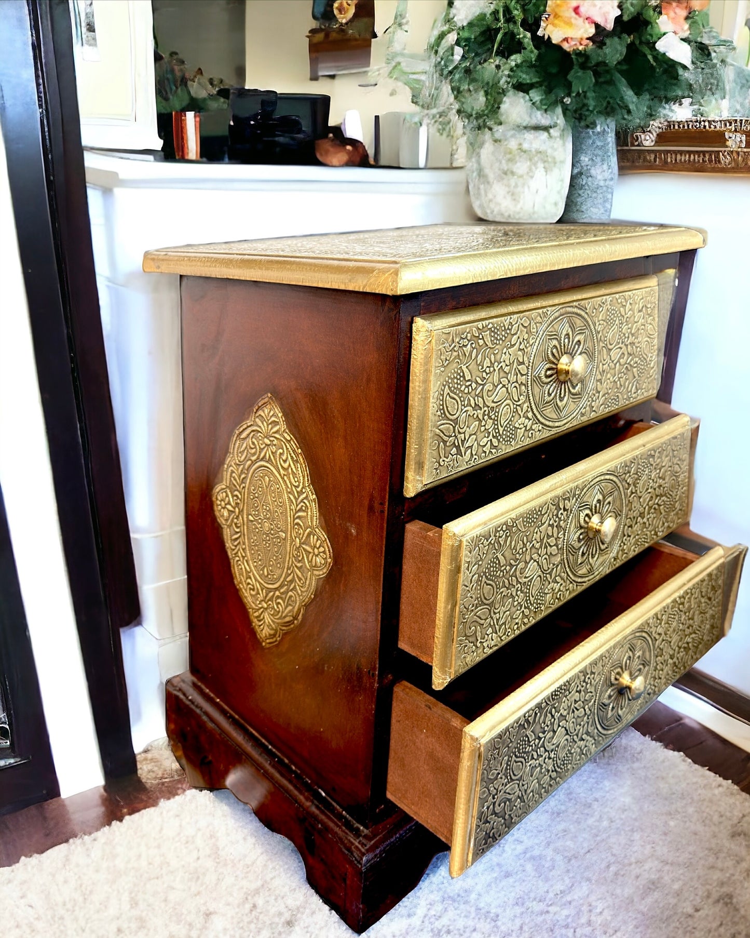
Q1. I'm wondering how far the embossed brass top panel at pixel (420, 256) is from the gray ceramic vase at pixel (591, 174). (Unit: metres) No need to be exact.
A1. 0.5 meters

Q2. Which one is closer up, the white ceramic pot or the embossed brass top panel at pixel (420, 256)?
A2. The embossed brass top panel

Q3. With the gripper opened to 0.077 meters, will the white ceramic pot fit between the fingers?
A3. No

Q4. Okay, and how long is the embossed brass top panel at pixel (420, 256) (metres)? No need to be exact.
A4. 0.6 meters

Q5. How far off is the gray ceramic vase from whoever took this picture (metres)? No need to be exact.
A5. 1.4 meters

